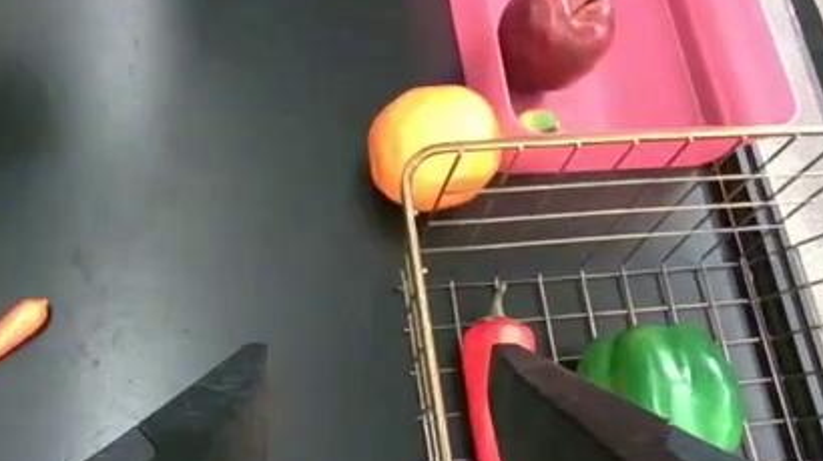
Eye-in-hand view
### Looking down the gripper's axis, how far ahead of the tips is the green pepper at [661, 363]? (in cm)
Approx. 19.0 centimeters

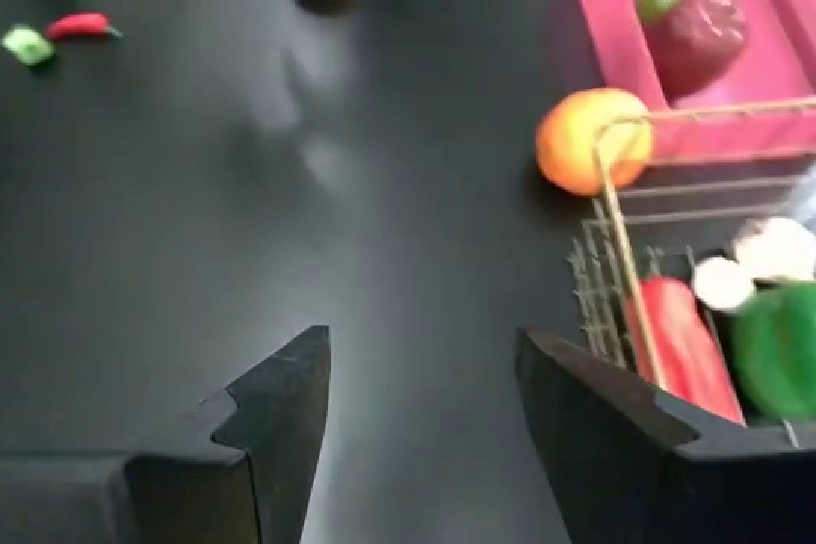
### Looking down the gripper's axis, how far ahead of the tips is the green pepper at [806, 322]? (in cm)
Approx. 14.8 centimeters

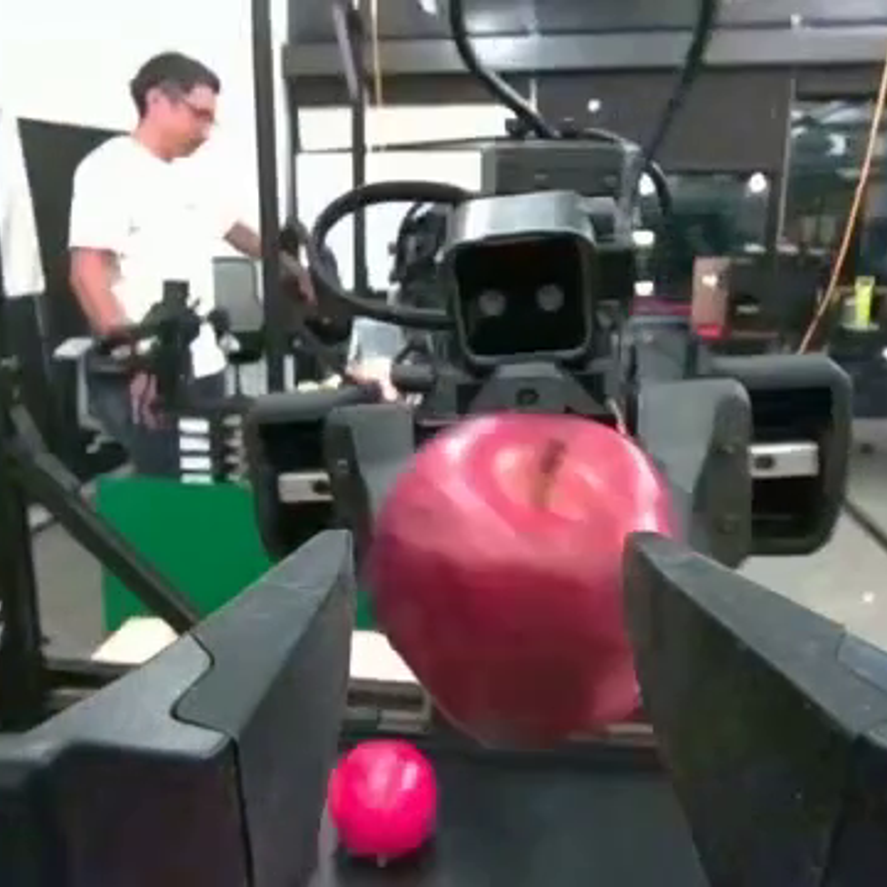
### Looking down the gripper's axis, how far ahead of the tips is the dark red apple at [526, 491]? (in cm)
Approx. 4.4 centimeters

